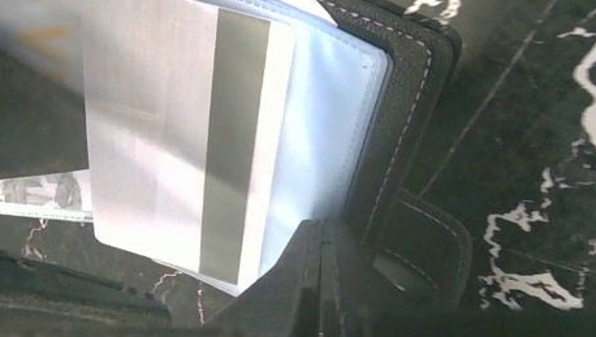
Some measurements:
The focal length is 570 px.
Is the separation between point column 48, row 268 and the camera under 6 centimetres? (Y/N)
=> N
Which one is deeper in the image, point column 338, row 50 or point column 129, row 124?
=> point column 129, row 124
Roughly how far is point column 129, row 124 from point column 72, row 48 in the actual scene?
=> approximately 2.4 centimetres
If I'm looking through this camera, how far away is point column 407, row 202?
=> approximately 14.1 centimetres
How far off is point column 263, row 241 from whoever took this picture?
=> approximately 15.7 centimetres
